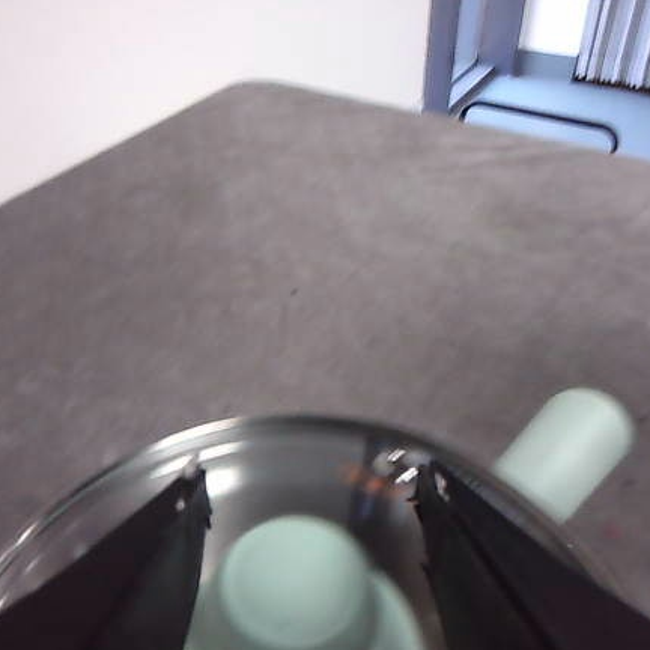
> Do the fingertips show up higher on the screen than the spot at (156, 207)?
No.
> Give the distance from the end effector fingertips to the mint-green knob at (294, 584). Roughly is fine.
2 cm.
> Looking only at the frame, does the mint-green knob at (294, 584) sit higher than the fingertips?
No.
